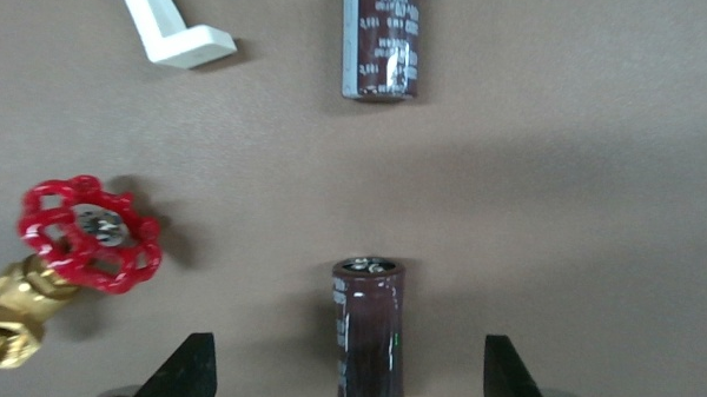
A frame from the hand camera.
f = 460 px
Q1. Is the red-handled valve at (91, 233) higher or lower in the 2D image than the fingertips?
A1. higher

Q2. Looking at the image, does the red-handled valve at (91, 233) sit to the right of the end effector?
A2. no

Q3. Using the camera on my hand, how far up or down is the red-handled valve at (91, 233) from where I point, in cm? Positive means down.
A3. -4.6

